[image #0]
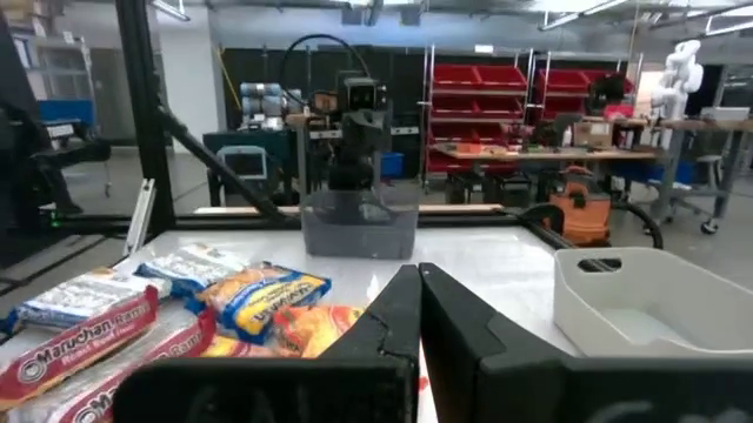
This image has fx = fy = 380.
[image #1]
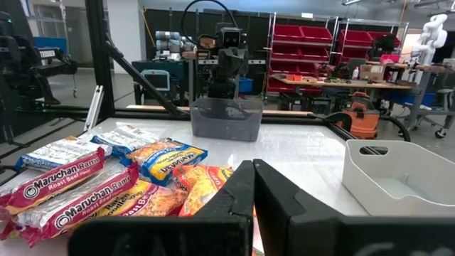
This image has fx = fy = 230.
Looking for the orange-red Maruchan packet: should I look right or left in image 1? left
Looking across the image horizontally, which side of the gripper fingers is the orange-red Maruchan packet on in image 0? left
